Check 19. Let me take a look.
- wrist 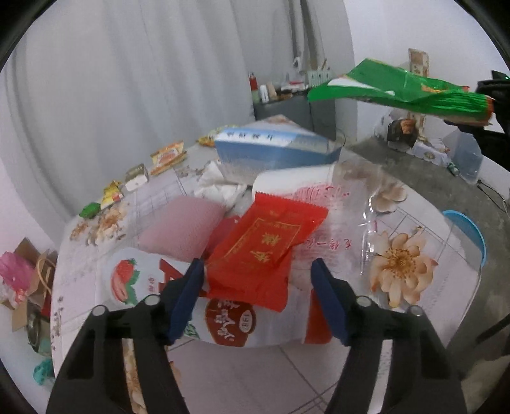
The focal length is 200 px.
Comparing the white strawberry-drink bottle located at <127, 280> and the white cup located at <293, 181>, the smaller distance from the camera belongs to the white strawberry-drink bottle.
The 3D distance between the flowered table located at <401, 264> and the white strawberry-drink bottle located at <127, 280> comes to 9.5 in.
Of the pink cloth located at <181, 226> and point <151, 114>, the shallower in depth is the pink cloth located at <181, 226>.
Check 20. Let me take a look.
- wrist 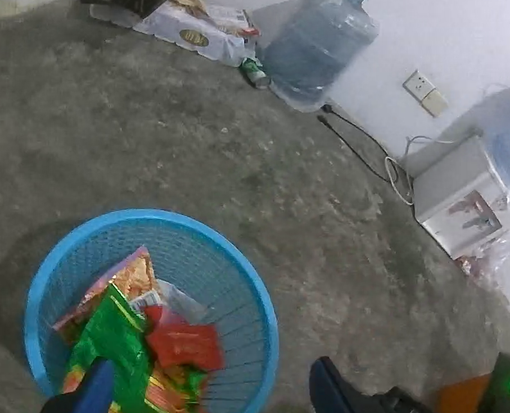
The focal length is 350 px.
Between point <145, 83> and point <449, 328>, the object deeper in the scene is point <449, 328>.
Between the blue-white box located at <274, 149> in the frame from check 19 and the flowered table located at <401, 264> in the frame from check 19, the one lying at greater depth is the blue-white box.
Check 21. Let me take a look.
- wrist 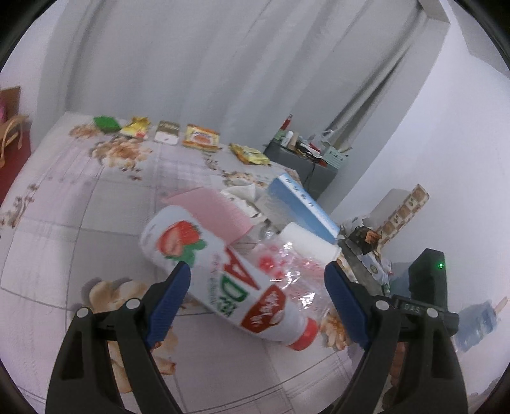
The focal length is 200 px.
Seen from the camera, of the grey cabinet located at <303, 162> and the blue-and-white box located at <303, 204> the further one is the grey cabinet.
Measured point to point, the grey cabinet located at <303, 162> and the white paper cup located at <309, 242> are 38.6 in apart.
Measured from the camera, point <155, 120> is 32.8 in away.
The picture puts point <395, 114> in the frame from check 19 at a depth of 45.9 in.
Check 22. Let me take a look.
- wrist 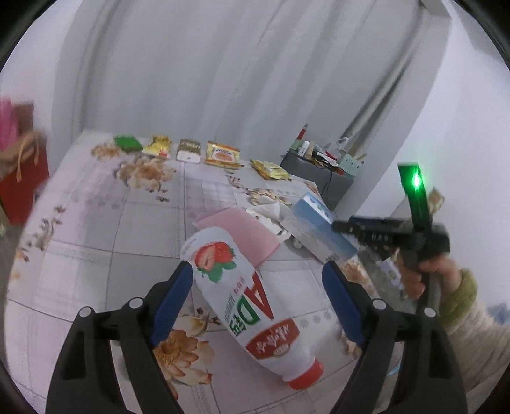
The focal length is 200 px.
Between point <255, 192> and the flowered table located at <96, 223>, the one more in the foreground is the flowered table located at <96, 223>.
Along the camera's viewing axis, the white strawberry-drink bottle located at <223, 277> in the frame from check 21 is 6.0 in out.
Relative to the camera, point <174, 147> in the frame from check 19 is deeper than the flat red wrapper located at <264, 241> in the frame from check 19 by 12.1 in.
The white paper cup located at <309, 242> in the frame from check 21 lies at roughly 10.0 in from the camera.
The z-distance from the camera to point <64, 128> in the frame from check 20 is 23.7 in.
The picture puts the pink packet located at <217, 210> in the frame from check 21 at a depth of 10.3 in.
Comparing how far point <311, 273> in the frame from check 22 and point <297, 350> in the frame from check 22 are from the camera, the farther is point <311, 273> in the frame from check 22.
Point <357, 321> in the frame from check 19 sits 2.4 in from the camera.
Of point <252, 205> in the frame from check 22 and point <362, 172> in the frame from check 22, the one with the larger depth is point <362, 172> in the frame from check 22.
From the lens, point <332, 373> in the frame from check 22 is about 6.7 in away.
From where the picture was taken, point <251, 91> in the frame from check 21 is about 34.2 in away.
